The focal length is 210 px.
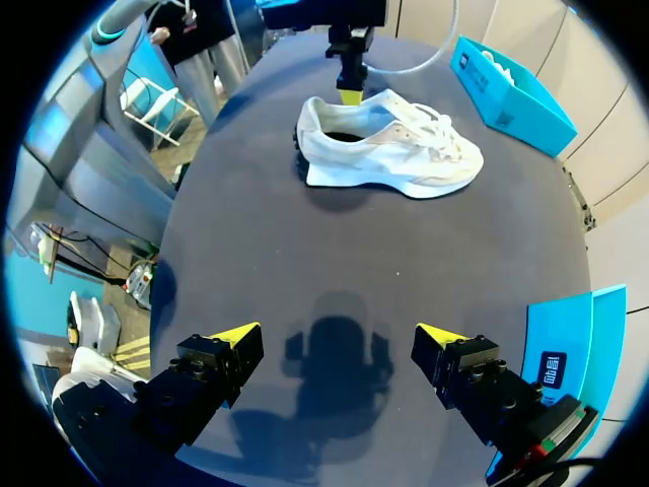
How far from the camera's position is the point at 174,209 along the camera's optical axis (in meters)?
0.307

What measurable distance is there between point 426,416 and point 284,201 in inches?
14.76

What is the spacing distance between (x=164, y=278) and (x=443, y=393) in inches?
15.60

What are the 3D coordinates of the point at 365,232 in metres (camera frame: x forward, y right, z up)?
(0.286, 0.036, 0.023)

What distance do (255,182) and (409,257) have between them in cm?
26.2

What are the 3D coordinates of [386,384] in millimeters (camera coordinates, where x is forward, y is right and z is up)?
(229, 61, -171)

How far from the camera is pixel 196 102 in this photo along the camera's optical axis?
87.7cm

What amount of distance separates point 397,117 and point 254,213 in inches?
9.64

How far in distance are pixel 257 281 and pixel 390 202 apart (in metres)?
0.218

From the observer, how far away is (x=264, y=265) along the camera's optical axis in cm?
27.6

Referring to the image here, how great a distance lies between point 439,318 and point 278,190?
0.295 metres

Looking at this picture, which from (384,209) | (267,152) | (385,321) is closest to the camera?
(385,321)

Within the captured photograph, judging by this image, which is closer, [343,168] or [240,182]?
[343,168]

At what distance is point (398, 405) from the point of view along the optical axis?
219 mm

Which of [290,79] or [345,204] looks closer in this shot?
[345,204]

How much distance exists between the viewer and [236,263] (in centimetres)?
27.7

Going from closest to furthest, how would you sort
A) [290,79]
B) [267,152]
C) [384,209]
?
[384,209], [267,152], [290,79]

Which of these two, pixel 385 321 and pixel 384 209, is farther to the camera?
pixel 384 209

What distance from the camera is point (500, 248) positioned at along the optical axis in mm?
275

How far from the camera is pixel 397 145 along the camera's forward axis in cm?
21.9

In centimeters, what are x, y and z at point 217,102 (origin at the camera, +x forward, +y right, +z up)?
(100.7, -81.5, 98.4)

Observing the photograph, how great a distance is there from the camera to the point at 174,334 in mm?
246

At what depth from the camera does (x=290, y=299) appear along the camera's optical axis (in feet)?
0.862
